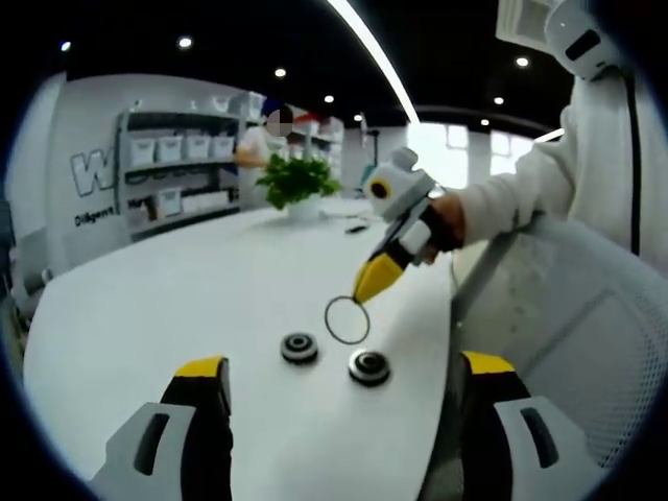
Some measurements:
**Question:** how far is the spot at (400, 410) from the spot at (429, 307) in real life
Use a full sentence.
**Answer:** The straight-line distance between the spot at (429, 307) and the spot at (400, 410) is 20.1 centimetres.

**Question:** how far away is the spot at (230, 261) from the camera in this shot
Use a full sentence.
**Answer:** The spot at (230, 261) sits 51.5 centimetres from the camera.

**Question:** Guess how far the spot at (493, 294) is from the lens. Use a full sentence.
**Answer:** From where the picture was taken, the spot at (493, 294) is about 27.7 centimetres away.

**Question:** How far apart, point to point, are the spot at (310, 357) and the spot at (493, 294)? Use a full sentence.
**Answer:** The Euclidean distance from the spot at (310, 357) to the spot at (493, 294) measures 27.6 centimetres.

